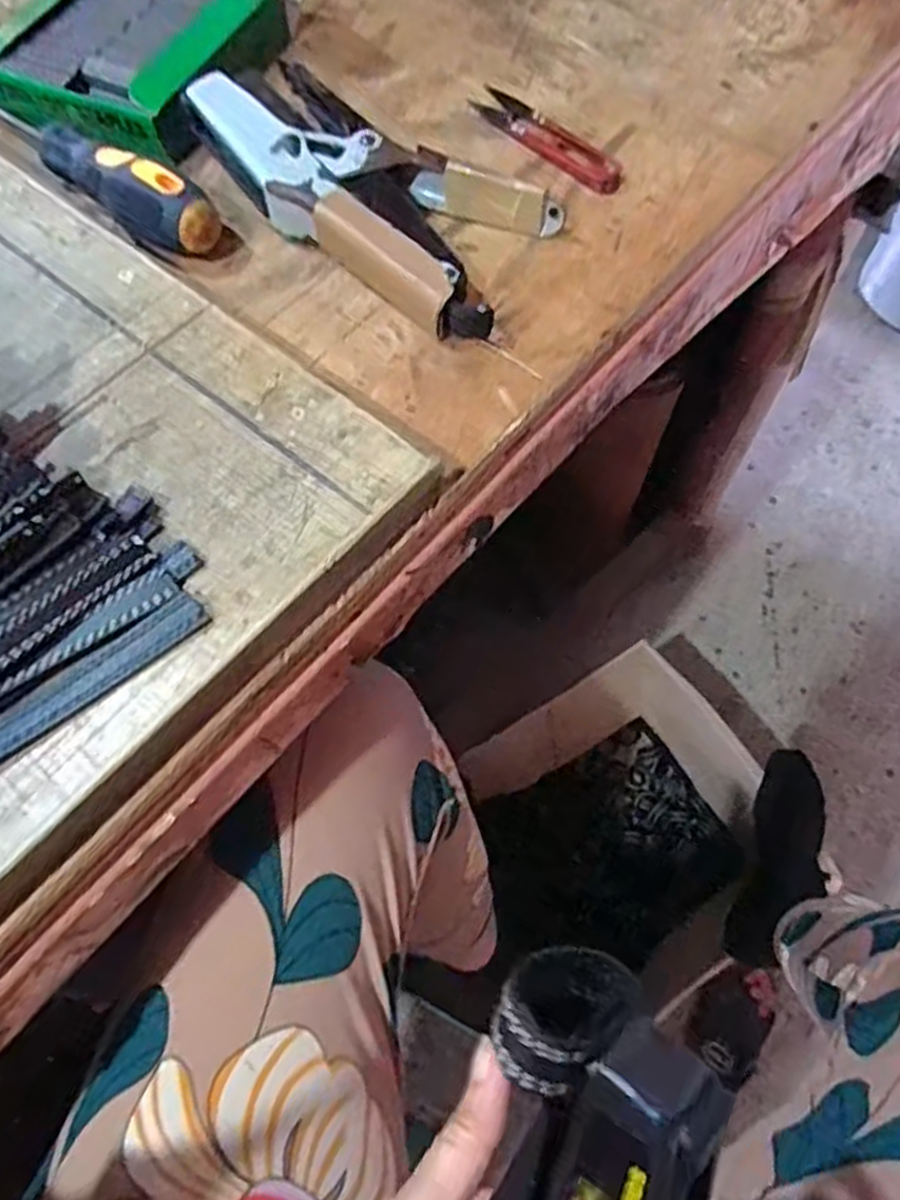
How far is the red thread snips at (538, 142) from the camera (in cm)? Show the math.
Endpoints: (474, 100), (614, 193)
True size ≈ 8.9 cm
Size in pixels = √((614 - 474)² + (193 - 100)²) = 168 px
Focal length ≈ 780 px
Depth = focal length × true size / size in pixels = 780 × 8.9 / 168 = 41.3 cm
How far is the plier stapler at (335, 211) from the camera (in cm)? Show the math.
Endpoints: (185, 106), (494, 315)
True size ≈ 17.7 cm
Size in pixels = √((494 - 185)² + (315 - 106)²) = 373 px
Depth = focal length × true size / size in pixels = 780 × 17.7 / 373 = 37.0 cm
